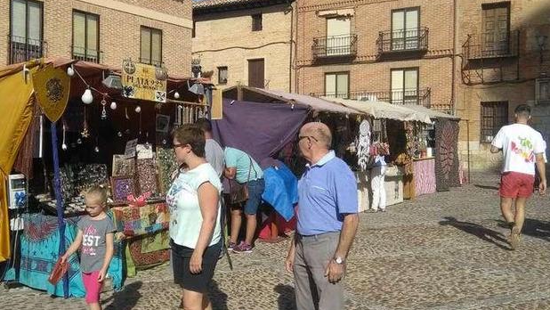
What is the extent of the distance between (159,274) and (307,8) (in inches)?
990

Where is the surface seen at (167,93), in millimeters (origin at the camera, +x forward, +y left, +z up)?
(8252, 1549, 893)

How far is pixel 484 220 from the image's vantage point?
11.5 m

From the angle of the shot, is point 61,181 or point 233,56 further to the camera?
point 233,56

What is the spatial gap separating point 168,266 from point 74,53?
44.4 ft

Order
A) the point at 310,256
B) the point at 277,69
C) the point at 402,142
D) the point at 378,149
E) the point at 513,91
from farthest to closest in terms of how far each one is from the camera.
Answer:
the point at 277,69
the point at 513,91
the point at 402,142
the point at 378,149
the point at 310,256

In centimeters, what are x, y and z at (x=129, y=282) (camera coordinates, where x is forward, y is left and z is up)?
(634, 161, -141)

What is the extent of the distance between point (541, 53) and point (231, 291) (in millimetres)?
22814

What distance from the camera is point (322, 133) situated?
389 cm

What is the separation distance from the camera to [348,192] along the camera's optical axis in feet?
12.2

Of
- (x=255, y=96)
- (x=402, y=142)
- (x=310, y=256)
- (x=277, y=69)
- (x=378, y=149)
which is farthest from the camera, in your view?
(x=277, y=69)

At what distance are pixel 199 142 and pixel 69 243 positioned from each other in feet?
8.88

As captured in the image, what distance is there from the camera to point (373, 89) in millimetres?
28550

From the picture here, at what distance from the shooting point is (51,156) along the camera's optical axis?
792cm

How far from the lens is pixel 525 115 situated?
8.10 m

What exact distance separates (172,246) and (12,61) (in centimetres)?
1513

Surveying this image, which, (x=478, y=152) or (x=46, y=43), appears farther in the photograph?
(x=478, y=152)

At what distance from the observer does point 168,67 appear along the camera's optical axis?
72.8 feet

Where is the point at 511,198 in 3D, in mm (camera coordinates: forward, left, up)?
(8227, -3239, -590)

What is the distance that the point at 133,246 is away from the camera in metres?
6.65

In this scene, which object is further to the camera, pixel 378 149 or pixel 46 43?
pixel 46 43

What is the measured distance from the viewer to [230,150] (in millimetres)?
8179

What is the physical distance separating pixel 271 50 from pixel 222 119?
2264cm
